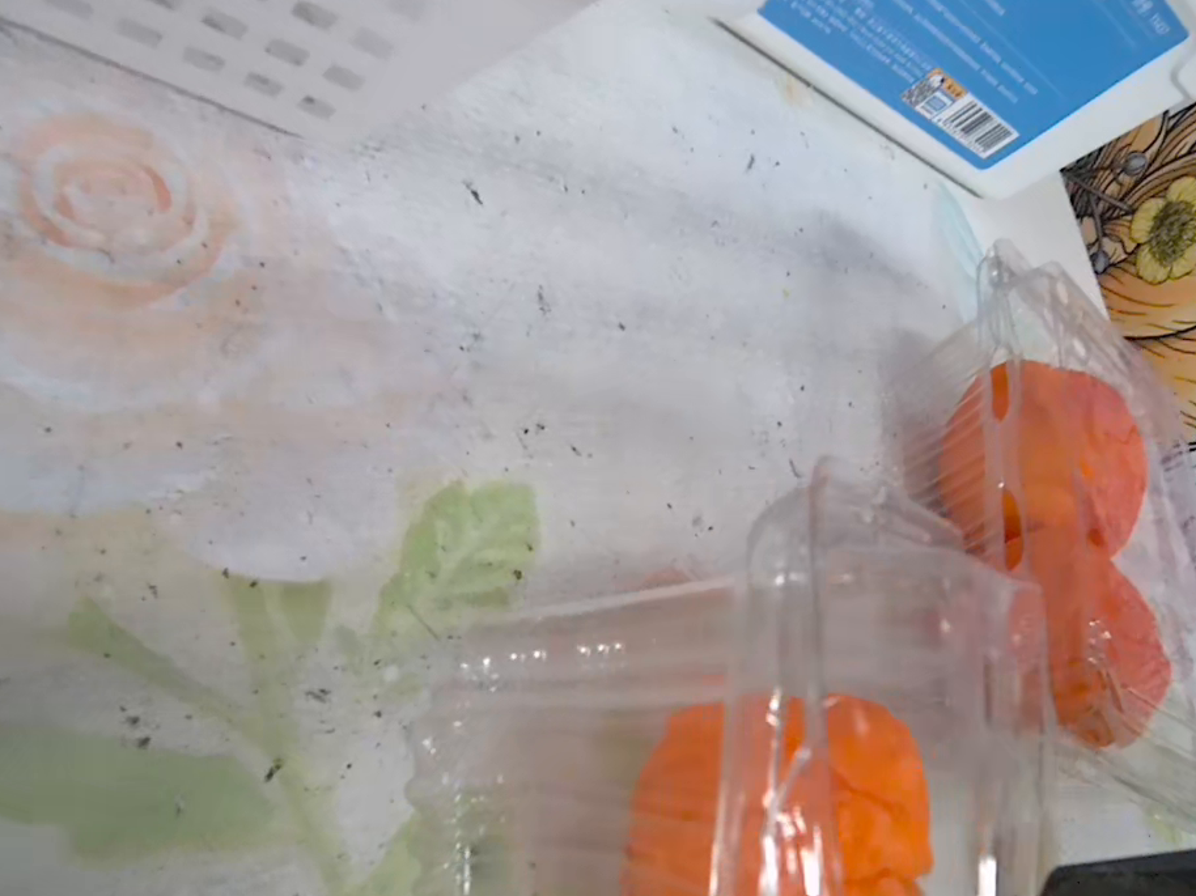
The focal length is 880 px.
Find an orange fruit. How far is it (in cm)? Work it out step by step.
Location: (1072, 474)
Opposite edges: (937, 480), (1144, 441)
Apparent size = √((1144 - 937)² + (480 - 441)²) = 211 px
Real size ≈ 7.6 cm
Depth = focal length × real size / apparent size = 880 × 7.6 / 211 = 31.7 cm
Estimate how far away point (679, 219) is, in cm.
27.7
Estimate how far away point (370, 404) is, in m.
0.19
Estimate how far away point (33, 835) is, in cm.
13.2
